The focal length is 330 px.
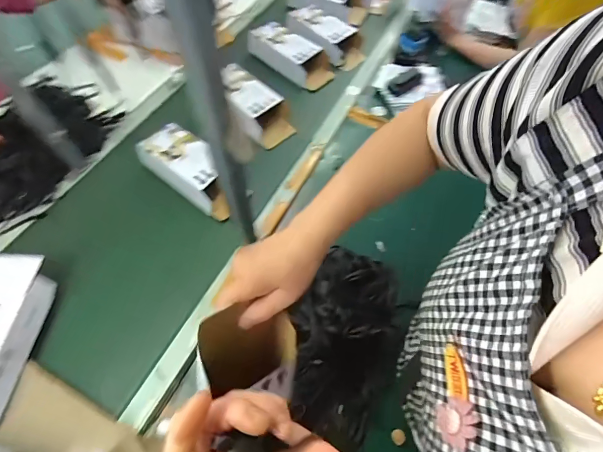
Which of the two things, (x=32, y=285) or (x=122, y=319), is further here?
(x=122, y=319)

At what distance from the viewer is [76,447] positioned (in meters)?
0.491

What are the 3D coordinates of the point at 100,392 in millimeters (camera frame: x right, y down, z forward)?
(-436, 361, 718)

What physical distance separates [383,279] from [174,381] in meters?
0.405

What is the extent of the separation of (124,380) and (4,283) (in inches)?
13.21

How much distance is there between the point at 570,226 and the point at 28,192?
0.952 m

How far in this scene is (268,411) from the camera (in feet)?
0.668

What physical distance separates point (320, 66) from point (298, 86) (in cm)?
8.8

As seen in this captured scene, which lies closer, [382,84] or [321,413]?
[321,413]

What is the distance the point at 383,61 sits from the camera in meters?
0.989

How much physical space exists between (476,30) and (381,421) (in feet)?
3.716

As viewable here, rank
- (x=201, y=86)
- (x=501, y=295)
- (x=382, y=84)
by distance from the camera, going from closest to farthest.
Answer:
(x=501, y=295)
(x=201, y=86)
(x=382, y=84)

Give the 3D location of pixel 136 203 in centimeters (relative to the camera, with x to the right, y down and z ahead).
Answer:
(-38.3, -5.3, 76.7)

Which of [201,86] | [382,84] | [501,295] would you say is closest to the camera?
[501,295]

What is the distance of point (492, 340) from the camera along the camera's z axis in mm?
211

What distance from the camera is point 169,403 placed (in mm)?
550

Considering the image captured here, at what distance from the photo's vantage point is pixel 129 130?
78.4 centimetres

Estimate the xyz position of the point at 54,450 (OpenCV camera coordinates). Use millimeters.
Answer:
(-365, 332, 490)

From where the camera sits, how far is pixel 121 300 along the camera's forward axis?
78.2 centimetres

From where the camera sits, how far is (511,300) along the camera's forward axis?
20.8 cm

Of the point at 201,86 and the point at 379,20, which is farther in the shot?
the point at 379,20

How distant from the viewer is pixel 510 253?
22.1 cm

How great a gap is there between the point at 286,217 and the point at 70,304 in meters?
0.516
